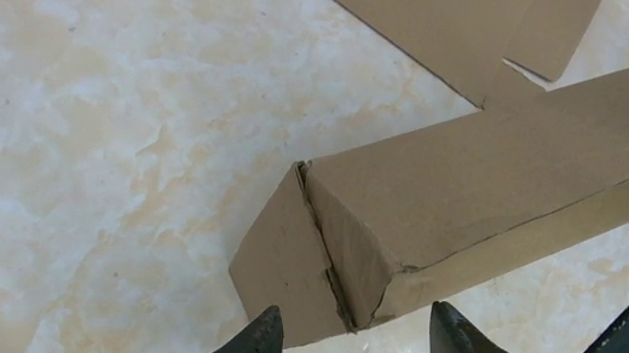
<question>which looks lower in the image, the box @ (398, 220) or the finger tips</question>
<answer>the finger tips</answer>
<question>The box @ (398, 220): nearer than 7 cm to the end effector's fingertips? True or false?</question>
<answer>true</answer>
